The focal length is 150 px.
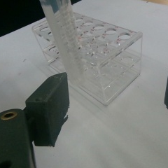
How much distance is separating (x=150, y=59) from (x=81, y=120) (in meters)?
0.16

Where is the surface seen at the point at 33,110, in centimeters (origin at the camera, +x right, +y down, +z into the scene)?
(-2.3, 1.3, 7.5)

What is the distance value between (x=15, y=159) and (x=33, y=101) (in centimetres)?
2.8

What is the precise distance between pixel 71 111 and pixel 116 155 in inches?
3.30

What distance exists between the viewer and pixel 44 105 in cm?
7.3

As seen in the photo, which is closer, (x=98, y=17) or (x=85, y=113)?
(x=85, y=113)

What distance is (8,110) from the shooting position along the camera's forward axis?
76mm

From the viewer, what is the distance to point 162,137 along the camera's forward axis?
161 millimetres

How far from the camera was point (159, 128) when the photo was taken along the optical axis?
0.553 ft

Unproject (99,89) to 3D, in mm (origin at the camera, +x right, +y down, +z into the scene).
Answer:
(23, 8, 229)

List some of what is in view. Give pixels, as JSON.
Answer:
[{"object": "clear rack", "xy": [98, 59]}, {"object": "hanging tube", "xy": [63, 38]}]

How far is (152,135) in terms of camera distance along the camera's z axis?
0.541 feet

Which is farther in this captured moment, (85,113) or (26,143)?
(85,113)

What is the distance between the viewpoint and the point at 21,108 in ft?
0.79

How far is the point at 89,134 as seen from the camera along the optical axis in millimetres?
186

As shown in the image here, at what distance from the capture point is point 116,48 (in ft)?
0.57

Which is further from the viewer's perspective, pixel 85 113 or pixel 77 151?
pixel 85 113

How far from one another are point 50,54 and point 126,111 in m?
0.17
